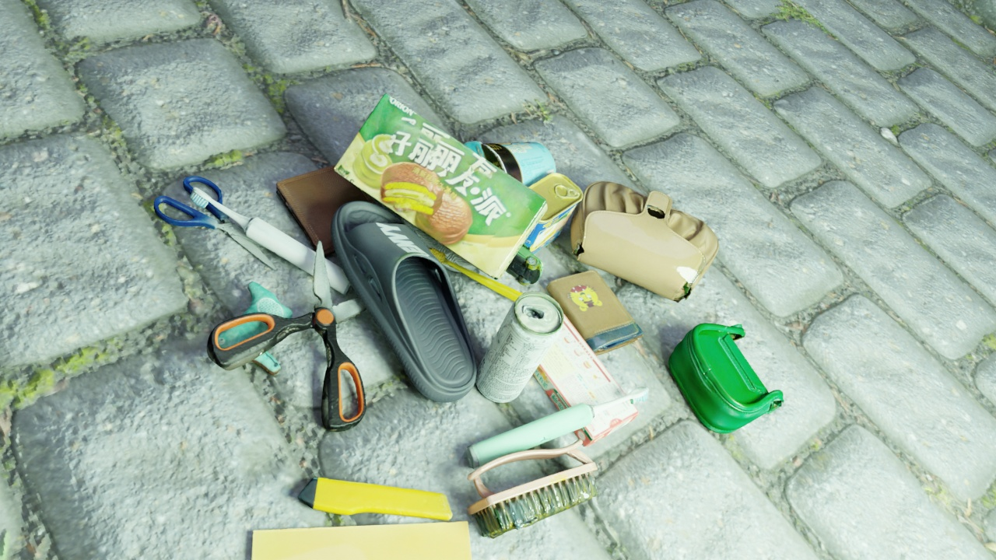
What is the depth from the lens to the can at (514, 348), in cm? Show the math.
Edges: (548, 295), (489, 399)
Physical size parallel to the image plane ~ 13.2 cm
Size in pixels = sqrt((548 - 489)**2 + (399 - 295)**2) = 120 px
Focal length ~ 710 px
Depth = focal length * physical size / size in pixels = 710 * 13.2 / 120 = 78.1 cm
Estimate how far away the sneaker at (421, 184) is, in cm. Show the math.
Edges: (372, 112), (473, 262)
Physical size parallel to the image plane ~ 24.0 cm
Size in pixels = sqrt((473 - 372)**2 + (262 - 112)**2) = 181 px
Depth = focal length * physical size / size in pixels = 710 * 24.0 / 181 = 94.1 cm
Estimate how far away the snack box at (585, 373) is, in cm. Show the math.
Edges: (564, 318), (636, 416)
Physical size parallel to the image plane ~ 14.6 cm
Size in pixels = sqrt((636 - 564)**2 + (416 - 318)**2) = 122 px
Depth = focal length * physical size / size in pixels = 710 * 14.6 / 122 = 85.0 cm
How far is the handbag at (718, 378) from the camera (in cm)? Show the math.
Edges: (694, 327), (751, 421)
Physical size parallel to the image plane ~ 14.0 cm
Size in pixels = sqrt((751 - 694)**2 + (421 - 327)**2) = 110 px
Depth = focal length * physical size / size in pixels = 710 * 14.0 / 110 = 90.4 cm
